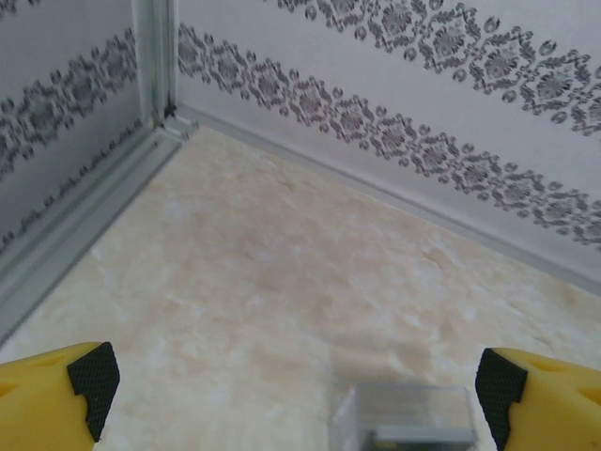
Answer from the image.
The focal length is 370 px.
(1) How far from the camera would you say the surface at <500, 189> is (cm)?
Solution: About 48.8cm
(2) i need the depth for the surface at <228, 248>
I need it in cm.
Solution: About 41.0cm
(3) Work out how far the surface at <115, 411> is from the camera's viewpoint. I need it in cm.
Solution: About 29.4cm
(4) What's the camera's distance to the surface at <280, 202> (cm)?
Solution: About 46.8cm
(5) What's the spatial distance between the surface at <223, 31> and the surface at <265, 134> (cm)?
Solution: About 14.5cm
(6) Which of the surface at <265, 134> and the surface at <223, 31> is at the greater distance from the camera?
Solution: The surface at <265, 134>
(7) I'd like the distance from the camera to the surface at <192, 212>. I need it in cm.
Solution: About 42.7cm
